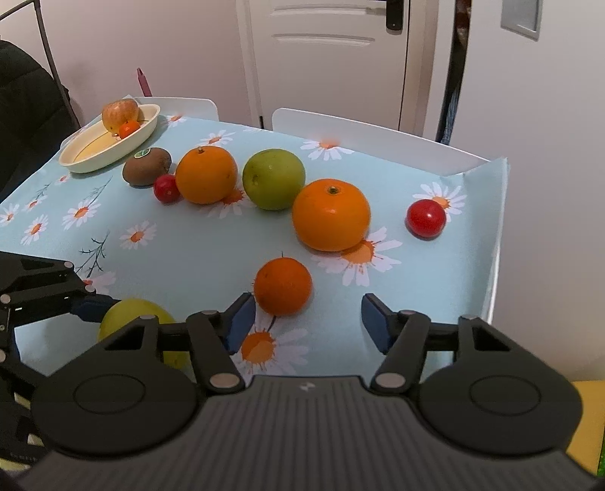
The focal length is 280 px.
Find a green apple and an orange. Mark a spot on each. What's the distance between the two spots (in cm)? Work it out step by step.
Green apple: pixel (274, 173), depth ≈ 22.1 cm
Orange: pixel (331, 212), depth ≈ 19.1 cm
Gap in the image plane ≈ 5.4 cm
Depth gap = 22.1 - 19.1 = 3.0 cm
Total distance = √(gap in the image plane² + depth gap²) = √(5.4² + 3.0²) = 6.2 cm
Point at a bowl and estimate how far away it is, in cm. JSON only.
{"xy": [93, 148], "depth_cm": 38.7}
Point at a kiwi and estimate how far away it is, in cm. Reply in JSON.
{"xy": [148, 164], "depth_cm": 27.2}
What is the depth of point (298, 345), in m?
0.164
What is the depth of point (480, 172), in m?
0.226
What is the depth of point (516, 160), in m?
0.270
